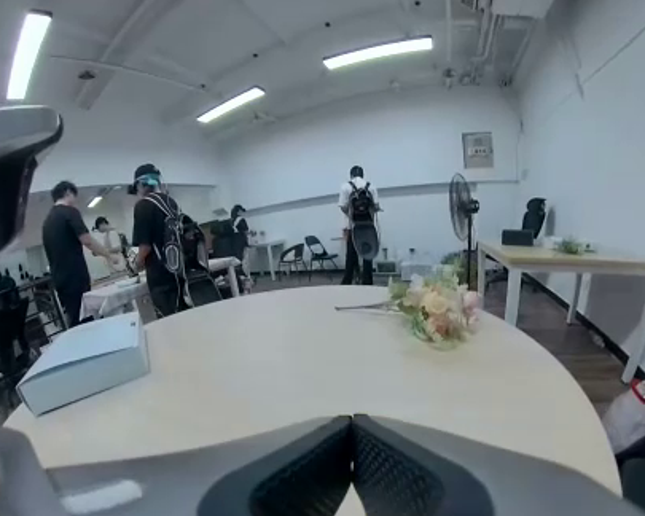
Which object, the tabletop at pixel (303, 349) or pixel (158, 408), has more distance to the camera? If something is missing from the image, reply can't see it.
The tabletop at pixel (303, 349).
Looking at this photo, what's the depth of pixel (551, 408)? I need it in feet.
0.5 ft.
